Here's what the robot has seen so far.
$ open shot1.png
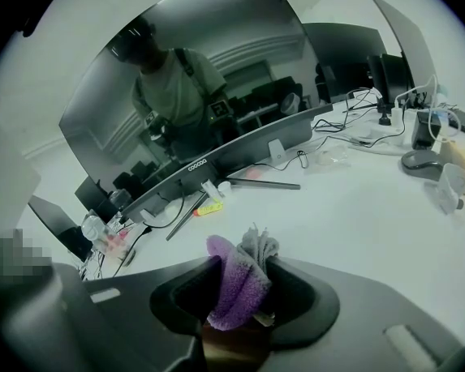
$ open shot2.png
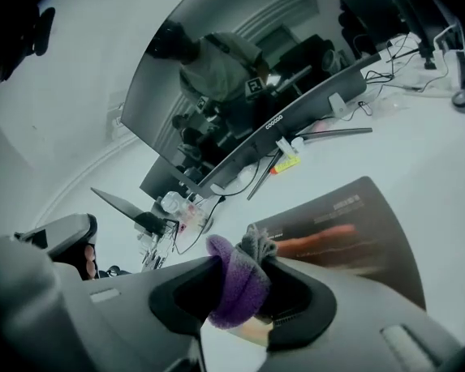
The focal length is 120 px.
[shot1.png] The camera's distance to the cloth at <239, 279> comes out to 3.2 inches.
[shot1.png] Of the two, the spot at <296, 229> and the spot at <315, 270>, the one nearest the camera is the spot at <315, 270>.
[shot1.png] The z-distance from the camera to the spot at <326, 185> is 6.9 inches.
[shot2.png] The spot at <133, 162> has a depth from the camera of 114.9 inches.
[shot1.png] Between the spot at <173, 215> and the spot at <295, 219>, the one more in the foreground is the spot at <295, 219>.
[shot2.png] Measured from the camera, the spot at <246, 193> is 14.8 inches away.
